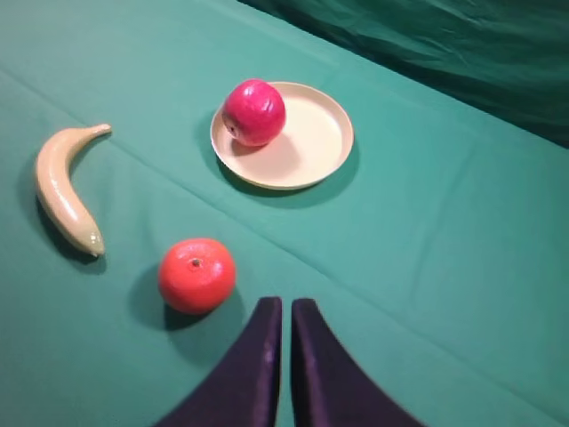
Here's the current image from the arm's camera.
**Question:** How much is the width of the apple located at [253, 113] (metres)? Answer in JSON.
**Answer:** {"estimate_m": 0.072}

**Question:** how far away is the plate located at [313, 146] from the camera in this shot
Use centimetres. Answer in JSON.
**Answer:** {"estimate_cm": 57.5}

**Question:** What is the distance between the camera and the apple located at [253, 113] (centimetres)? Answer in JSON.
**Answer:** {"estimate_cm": 49.8}

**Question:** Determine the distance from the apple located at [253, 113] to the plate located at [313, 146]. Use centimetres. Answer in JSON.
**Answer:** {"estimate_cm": 10.9}

